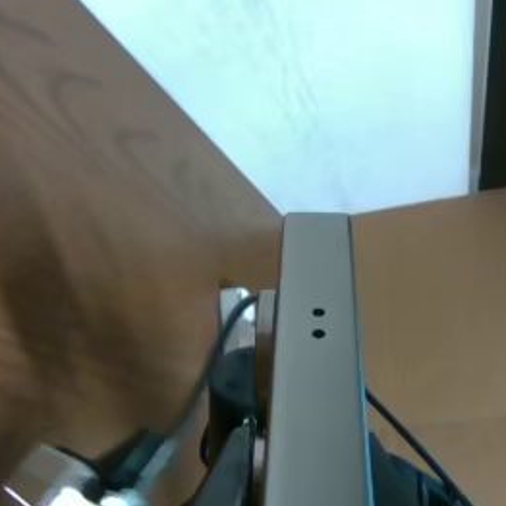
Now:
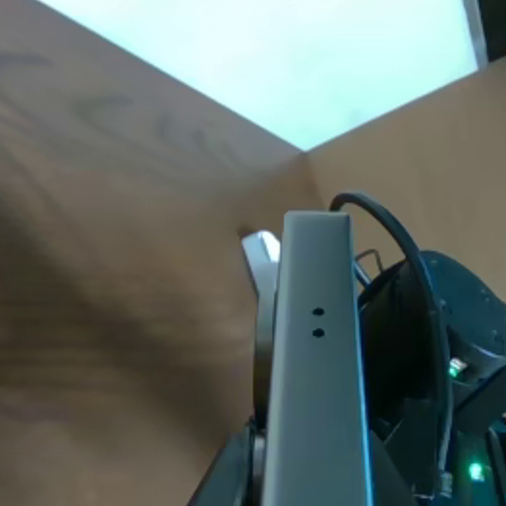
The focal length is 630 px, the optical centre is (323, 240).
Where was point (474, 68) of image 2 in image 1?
[464, 192]
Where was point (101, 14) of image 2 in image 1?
[159, 59]
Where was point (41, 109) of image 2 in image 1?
[90, 127]
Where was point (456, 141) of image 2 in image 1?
[433, 253]
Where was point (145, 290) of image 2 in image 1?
[131, 313]
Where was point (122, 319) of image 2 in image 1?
[106, 333]
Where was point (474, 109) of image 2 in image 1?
[455, 228]
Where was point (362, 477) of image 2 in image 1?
on the gripper
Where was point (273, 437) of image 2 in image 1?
on the gripper
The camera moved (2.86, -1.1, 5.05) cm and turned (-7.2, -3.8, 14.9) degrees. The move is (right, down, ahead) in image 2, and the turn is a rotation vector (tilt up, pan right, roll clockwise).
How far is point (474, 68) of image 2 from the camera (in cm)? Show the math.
Match in image 1: (464, 192)
Lens distortion: small
With the camera's turn undone = (464, 192) rotated by (7.2, 3.8, -14.9) degrees = (483, 69)
Disparity in x = 483 − 474 = 9 px, too small to triangulate
Depth by eye ≈ 110.7 cm
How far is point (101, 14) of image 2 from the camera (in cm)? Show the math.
Match in image 1: (159, 59)
Lens distortion: small
With the camera's turn undone = (159, 59) rotated by (7.2, 3.8, -14.9) degrees = (145, 20)
Disparity in x = 145 − 101 = 44 px
Pixels from centre = 145 − 323 = -178 px
Depth = (focal length × move right − pixels from centre × move ahead) ÷ disparity = (630 × 2.86 − (-178) × 5.05) ÷ 44 = (1801.8 − (-898.9)) ÷ 44 = 2700.7 ÷ 44 = 61.4 cm
